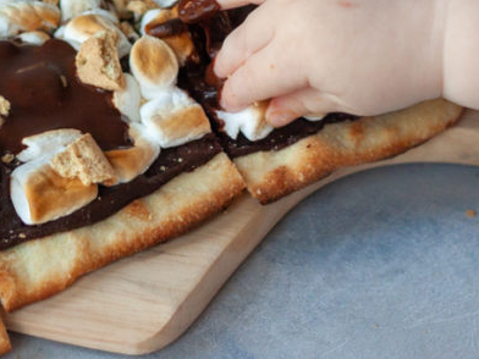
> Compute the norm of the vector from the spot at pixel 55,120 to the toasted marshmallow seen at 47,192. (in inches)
roughly 0.9 inches
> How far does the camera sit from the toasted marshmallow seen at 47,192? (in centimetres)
Close to 39.8 centimetres.
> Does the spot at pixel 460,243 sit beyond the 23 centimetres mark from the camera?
yes
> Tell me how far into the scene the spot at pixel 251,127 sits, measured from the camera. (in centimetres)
Roughly 42.5 centimetres from the viewpoint.
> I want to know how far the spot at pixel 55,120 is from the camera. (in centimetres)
About 41.2 centimetres from the camera.
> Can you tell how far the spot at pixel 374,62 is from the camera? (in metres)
0.393 metres from the camera.
